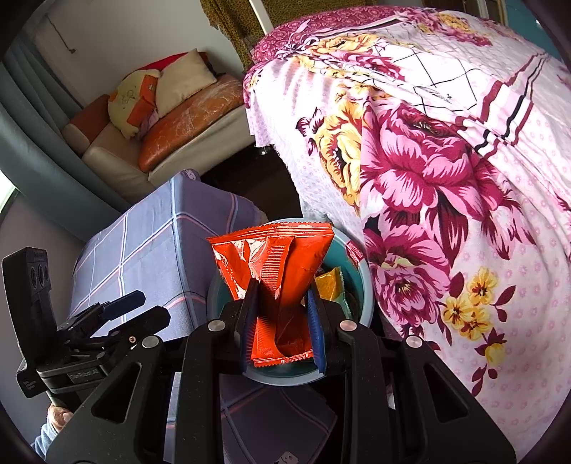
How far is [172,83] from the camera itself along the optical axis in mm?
1005

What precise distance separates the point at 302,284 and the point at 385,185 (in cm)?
12.0

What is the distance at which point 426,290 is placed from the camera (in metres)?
0.15

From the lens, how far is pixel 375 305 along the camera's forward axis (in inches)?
9.14

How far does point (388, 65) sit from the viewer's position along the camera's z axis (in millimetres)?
217

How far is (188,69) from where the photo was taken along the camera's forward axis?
99.4cm

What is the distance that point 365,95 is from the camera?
0.669ft

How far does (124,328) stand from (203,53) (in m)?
1.61

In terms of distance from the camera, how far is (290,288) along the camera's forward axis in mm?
109

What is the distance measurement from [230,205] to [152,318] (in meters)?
0.40

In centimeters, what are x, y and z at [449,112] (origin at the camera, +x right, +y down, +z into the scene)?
(17.1, -12.0, 14.9)

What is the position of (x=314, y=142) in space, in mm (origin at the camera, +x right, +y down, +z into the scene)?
(41, -108, 254)

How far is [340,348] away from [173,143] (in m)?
1.05

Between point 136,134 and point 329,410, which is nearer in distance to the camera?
point 329,410

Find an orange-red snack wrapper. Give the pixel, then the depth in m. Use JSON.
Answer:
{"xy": [274, 250], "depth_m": 0.115}

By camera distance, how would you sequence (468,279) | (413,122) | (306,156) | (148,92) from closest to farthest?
(468,279), (413,122), (306,156), (148,92)

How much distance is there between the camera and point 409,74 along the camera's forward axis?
195 mm

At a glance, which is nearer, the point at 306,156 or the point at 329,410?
the point at 306,156
